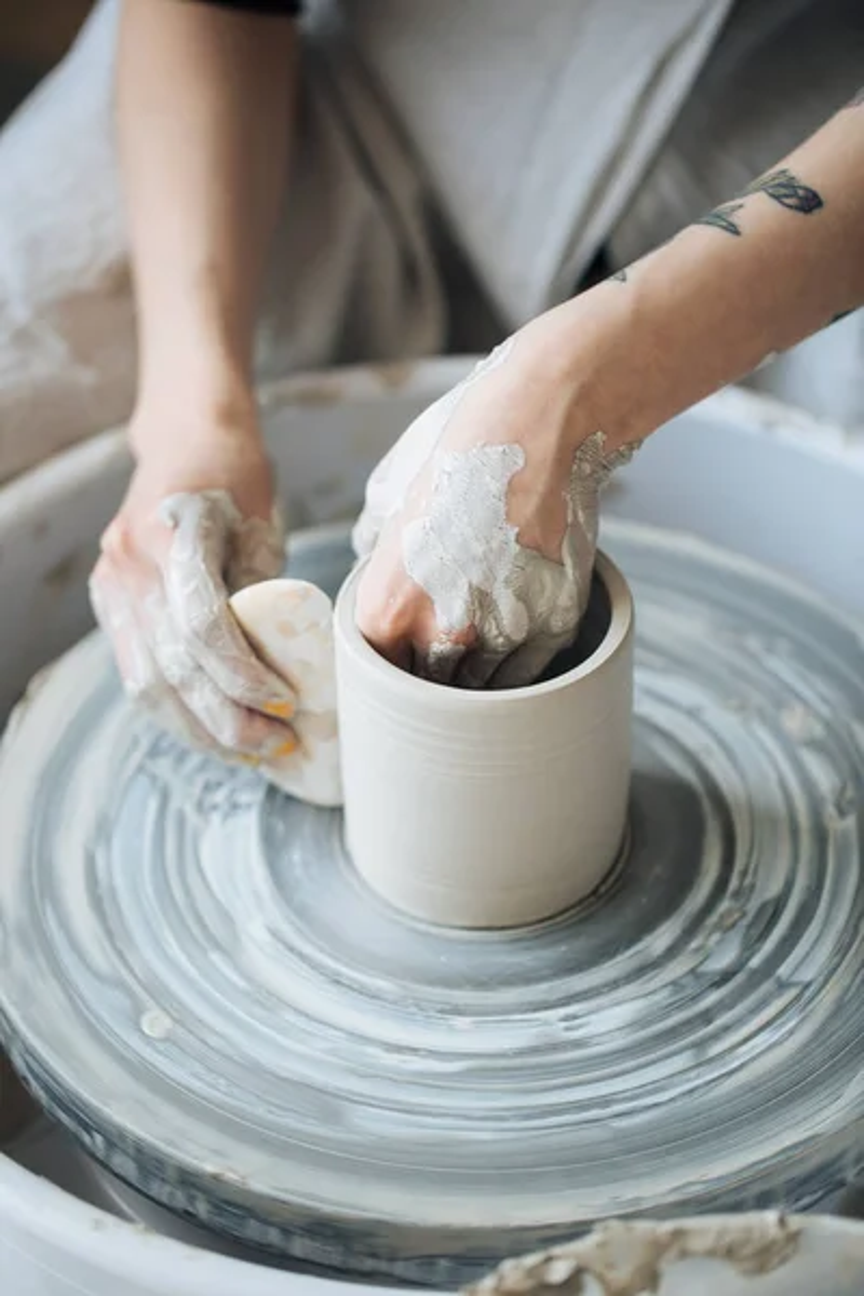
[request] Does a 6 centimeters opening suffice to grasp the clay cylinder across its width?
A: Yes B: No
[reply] B
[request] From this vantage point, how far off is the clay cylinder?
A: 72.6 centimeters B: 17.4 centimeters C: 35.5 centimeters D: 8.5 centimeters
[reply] A
